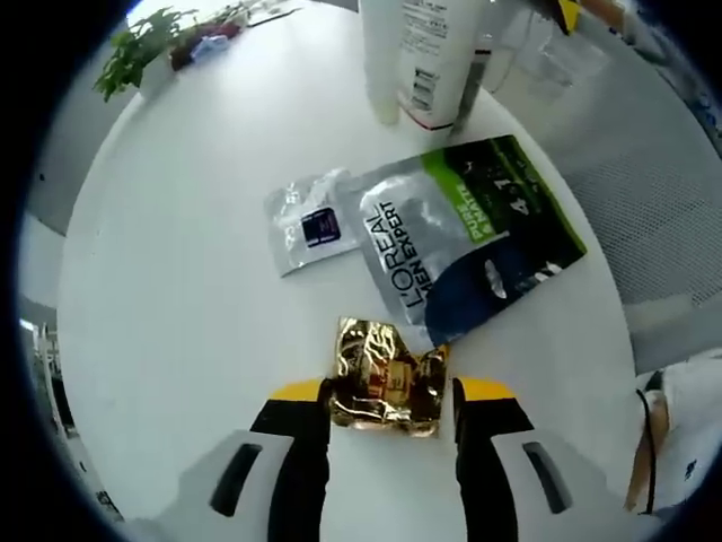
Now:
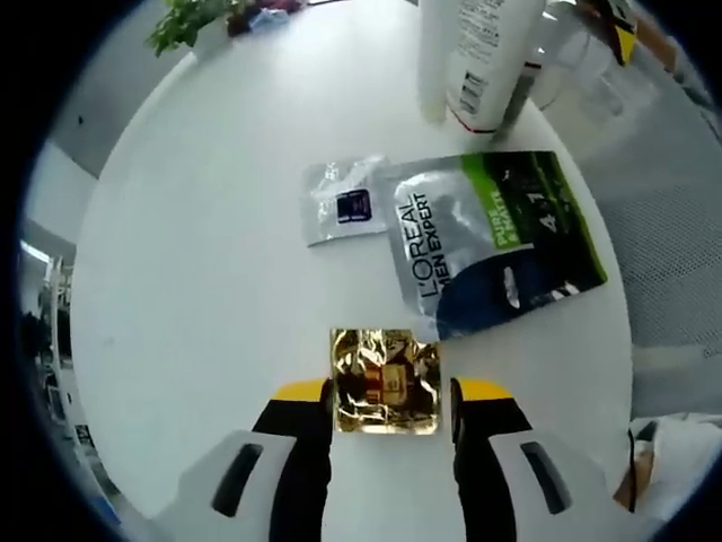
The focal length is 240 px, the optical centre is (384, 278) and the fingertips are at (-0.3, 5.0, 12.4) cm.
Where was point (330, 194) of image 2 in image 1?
[294, 218]
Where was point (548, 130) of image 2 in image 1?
[504, 113]
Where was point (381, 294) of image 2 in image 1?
[365, 312]
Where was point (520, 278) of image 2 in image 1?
[502, 268]
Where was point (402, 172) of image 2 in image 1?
[364, 182]
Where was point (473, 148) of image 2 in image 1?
[432, 145]
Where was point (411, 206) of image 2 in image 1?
[379, 216]
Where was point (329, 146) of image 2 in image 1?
[287, 167]
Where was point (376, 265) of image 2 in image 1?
[353, 284]
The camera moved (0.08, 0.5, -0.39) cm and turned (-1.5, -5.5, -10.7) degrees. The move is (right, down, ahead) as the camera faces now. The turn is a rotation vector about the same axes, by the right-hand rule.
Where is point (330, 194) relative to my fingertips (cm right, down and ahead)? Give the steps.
In image 1: (294, 218)
Lens distortion: small
Without the rotation = (294, 218) rotated by (1.5, 5.5, 10.7) degrees = (332, 200)
Shift in y = 200 - 194 = 6 px, too small to triangulate
Depth by eye: about 15.3 cm
Right of the camera: about -3.7 cm
Down from the camera: about -5.7 cm
Offset = (right, down, depth) - fingertips = (-3.7, -5.7, 15.3) - (-0.3, 5.0, 12.4) = (-3.4, -10.7, 2.9) cm
Is that point where the fingertips would close? no
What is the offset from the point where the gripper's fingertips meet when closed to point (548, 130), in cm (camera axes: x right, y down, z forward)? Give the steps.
In image 1: (504, 113)
Lens distortion: too large to triangulate
Depth by eye: about 16.0 cm
Right of the camera: about 16.3 cm
Down from the camera: about -14.6 cm
Offset = (right, down, depth) - fingertips = (16.3, -14.6, 16.0) - (-0.3, 5.0, 12.4) = (16.6, -19.6, 3.6) cm
Is that point where the fingertips would close? no
